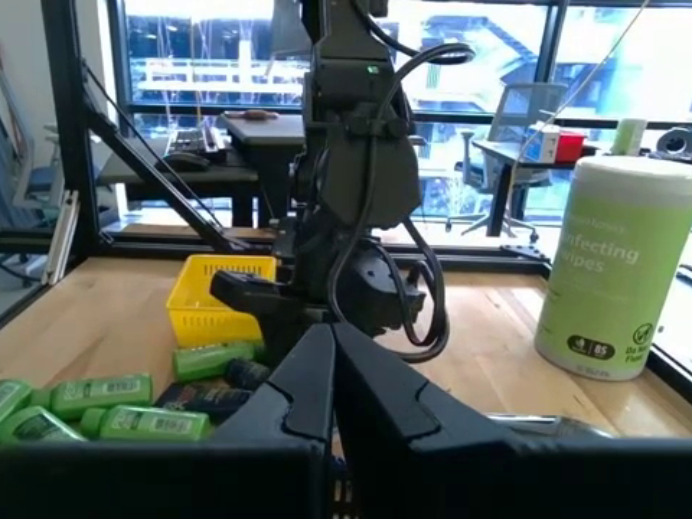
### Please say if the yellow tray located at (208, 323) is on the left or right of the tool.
Left.

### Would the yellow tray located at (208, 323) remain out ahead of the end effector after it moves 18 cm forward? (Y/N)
Y.

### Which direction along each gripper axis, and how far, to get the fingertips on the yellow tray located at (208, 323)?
Left 9.9 cm, down 17.6 cm, forward 33.4 cm.

